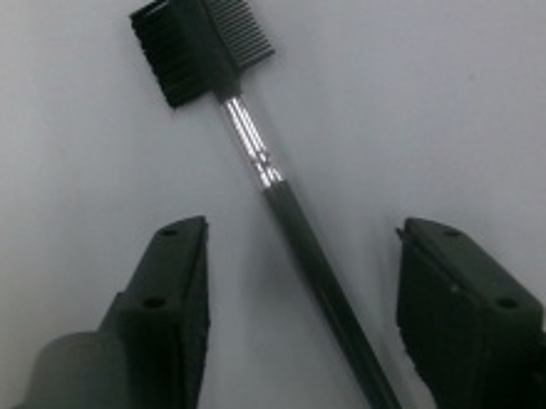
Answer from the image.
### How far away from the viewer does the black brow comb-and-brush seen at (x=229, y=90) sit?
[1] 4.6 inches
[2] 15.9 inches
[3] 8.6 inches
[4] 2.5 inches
1

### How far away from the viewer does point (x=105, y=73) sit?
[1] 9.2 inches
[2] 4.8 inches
2

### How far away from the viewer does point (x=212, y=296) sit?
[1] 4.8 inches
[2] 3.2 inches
1

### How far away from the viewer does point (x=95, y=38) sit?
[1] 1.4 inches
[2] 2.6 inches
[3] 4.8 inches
3

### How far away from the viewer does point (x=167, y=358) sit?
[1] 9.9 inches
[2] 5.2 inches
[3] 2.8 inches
3

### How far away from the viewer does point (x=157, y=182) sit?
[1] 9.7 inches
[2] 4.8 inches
2

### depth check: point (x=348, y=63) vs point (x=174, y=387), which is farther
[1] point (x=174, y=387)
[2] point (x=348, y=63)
2

